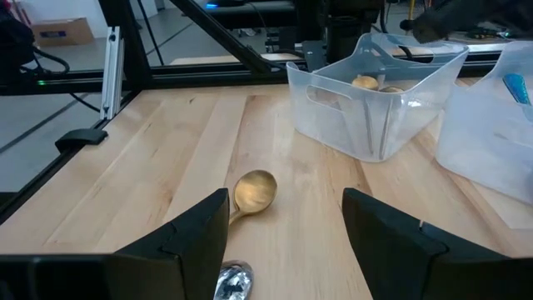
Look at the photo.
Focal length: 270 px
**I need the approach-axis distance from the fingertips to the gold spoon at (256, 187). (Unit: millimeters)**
109 mm

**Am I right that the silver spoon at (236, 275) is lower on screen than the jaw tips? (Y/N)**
Y

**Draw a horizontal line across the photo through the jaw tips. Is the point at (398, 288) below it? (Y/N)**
Y

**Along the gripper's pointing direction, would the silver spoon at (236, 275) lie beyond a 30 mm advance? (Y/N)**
Y

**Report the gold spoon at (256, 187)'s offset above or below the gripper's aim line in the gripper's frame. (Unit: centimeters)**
5.3 cm down

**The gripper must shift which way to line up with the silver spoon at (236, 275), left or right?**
left

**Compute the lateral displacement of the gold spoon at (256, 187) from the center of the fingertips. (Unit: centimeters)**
1.8 cm to the left

